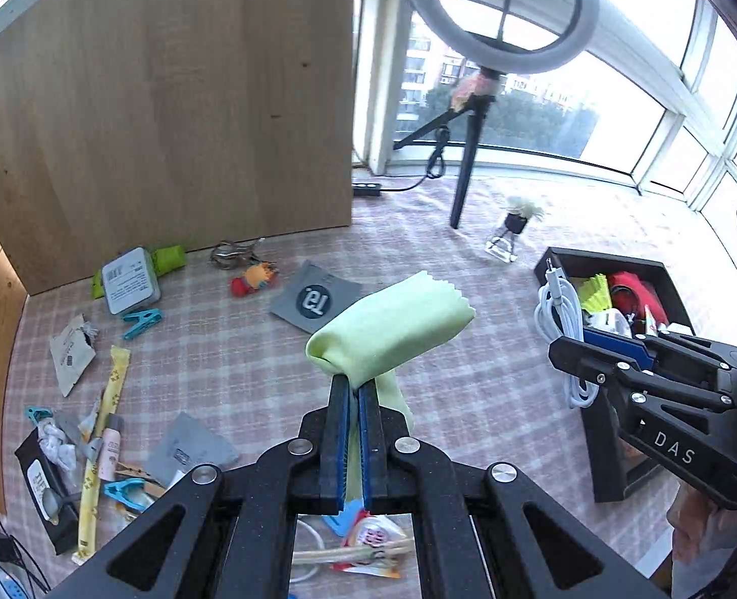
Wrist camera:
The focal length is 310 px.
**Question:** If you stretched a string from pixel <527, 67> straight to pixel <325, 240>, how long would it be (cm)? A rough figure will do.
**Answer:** 34 centimetres

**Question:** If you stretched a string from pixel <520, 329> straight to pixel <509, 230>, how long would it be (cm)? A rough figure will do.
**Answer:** 13 centimetres

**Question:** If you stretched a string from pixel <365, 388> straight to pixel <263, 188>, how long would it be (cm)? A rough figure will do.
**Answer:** 29 centimetres

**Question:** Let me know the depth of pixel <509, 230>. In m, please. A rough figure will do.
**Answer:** 0.36 metres

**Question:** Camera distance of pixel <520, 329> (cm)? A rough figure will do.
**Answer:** 33 centimetres

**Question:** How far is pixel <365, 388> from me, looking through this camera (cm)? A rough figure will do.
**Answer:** 11 centimetres

